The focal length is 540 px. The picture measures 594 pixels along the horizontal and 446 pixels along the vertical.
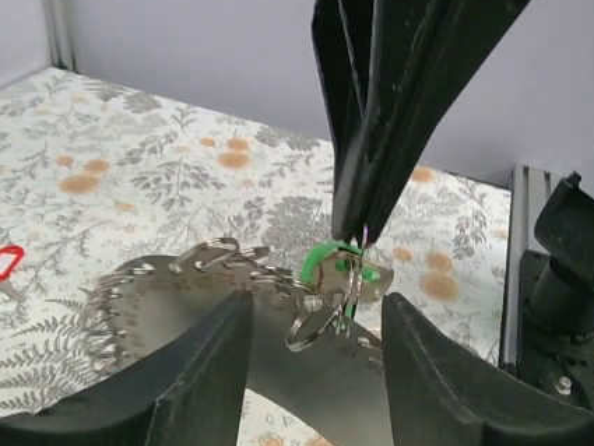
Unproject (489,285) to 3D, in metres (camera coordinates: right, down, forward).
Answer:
(0.197, 0.064, 0.546)

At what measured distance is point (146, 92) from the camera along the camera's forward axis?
82.1 cm

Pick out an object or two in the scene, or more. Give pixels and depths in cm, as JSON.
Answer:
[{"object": "red tag", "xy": [4, 263], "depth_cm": 50.2}, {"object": "small green key tag", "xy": [327, 266], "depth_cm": 16.1}]

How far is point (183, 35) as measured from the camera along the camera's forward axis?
32.52 inches

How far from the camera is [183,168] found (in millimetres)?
663

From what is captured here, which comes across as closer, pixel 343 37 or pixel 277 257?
pixel 343 37

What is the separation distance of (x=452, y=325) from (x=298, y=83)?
45.4 cm

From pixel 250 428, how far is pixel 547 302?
0.919 feet

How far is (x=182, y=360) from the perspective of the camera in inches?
3.79

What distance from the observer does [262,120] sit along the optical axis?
857 millimetres

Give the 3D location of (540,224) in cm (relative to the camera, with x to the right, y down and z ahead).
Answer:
(20.3, 0.1, 44.4)

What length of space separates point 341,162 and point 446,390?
9.7 centimetres

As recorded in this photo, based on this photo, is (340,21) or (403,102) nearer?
(403,102)

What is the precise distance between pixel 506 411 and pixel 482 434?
0.014 metres

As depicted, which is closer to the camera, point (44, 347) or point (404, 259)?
point (44, 347)

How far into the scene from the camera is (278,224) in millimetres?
593

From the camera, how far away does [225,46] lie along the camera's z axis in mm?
813

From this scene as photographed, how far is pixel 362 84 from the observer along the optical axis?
152 millimetres
